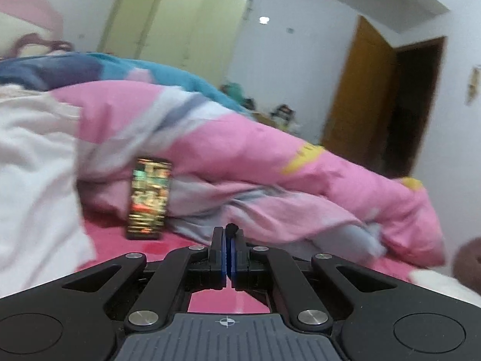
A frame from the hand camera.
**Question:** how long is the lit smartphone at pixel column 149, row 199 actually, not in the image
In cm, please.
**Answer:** 14.9 centimeters

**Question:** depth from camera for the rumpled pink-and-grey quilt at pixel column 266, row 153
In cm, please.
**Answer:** 59.9 centimeters

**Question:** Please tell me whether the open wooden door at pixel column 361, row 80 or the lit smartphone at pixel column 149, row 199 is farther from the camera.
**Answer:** The open wooden door

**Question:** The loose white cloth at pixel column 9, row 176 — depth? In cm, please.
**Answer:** 27.9 centimeters

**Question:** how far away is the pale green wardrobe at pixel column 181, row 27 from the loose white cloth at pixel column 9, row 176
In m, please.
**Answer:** 2.009 meters

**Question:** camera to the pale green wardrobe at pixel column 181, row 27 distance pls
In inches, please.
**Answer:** 77.9 inches

